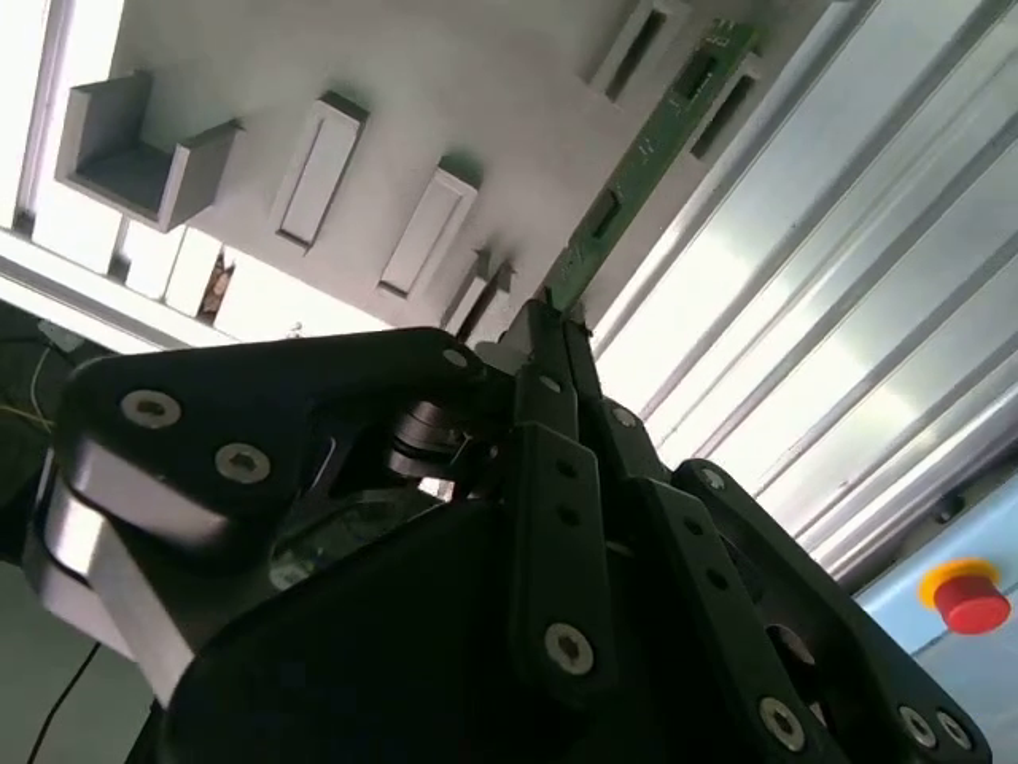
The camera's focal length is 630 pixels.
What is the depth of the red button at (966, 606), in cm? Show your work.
Real span ≈ 2.7 cm
Edges: (943, 619), (996, 590)
Span in the image = √((996 - 943)² + (619 - 590)²) = 60 px
Distance from the camera = focal length · real span / span in the image = 630 · 2.7 / 60 = 28.4 cm
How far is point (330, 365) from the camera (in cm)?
9.7
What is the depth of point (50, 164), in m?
0.250
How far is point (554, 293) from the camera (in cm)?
17.4
